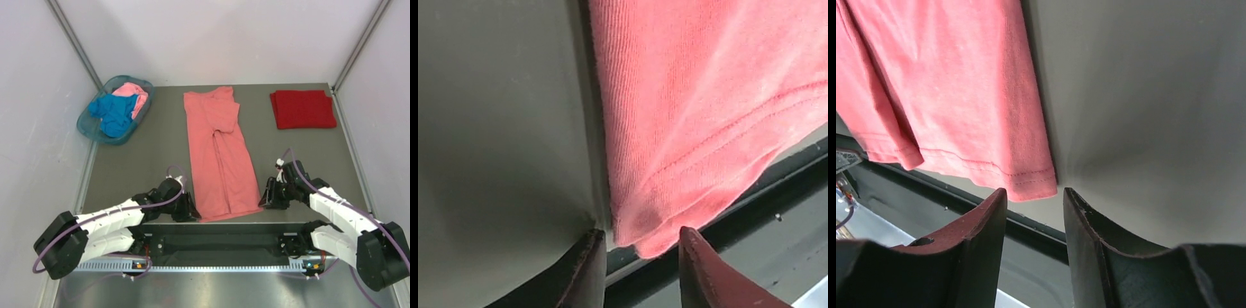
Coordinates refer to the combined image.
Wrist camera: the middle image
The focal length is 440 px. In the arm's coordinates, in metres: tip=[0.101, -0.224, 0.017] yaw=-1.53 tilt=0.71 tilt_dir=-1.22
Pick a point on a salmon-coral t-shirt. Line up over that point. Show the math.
Salmon-coral t-shirt: at (755, 34)
Spot straight below the gripper: (638, 235)
Offset right in the image ~ 0.048 m
Offset up in the image ~ 0.058 m
Image right, in the arm's axes = (cos(yaw), sin(yaw)) = (cos(-1.53), sin(-1.53)) = (0.041, -0.999)
Image up, in the arm's axes = (-sin(yaw), cos(yaw)) = (0.999, 0.041)
Move = offset right * image right + offset up * image up = 0.048 * (0.041, -0.999) + 0.058 * (0.999, 0.041) = (0.060, -0.046) m
New position = tip + move = (0.101, -0.224) + (0.060, -0.046) = (0.161, -0.270) m
Length of the move = sqrt(0.060**2 + (-0.046)**2) = 0.076 m
Already lined up (within 0.02 m)? 0.076 >= 0.02, so no
